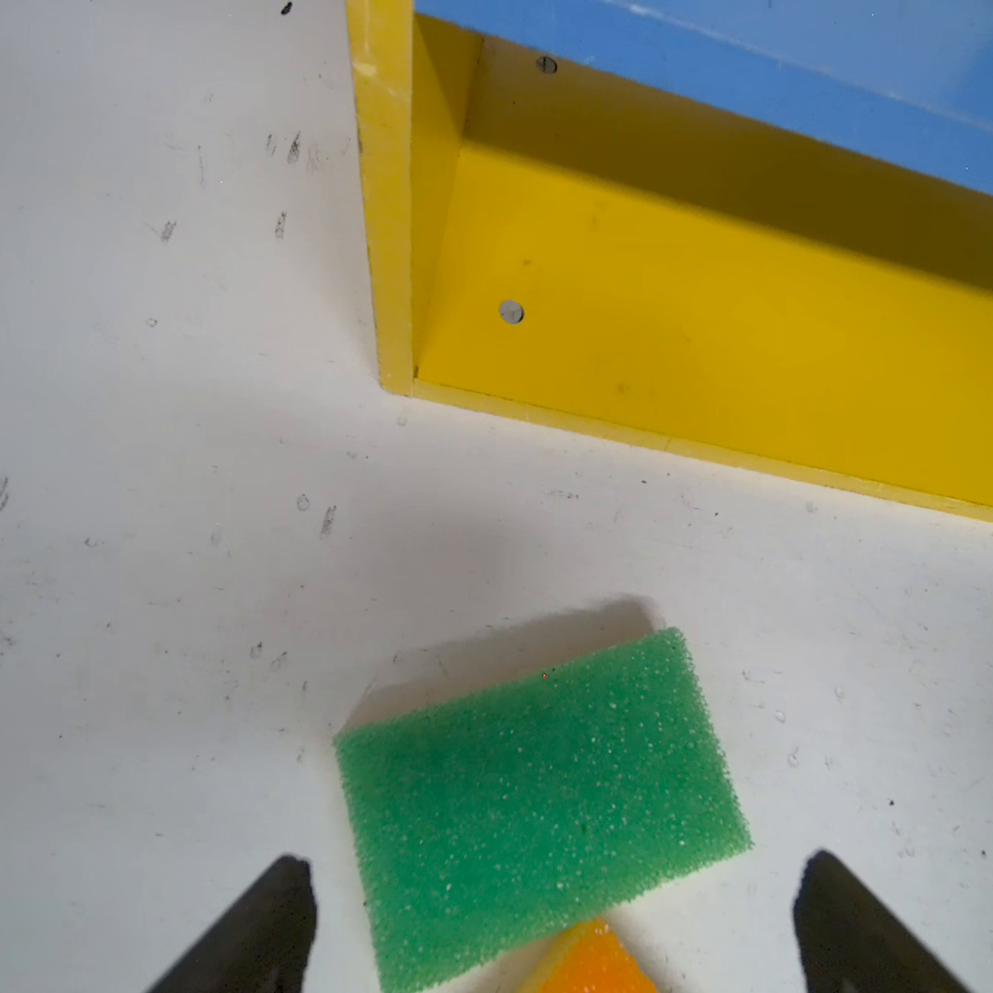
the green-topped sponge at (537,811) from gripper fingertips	3 inches
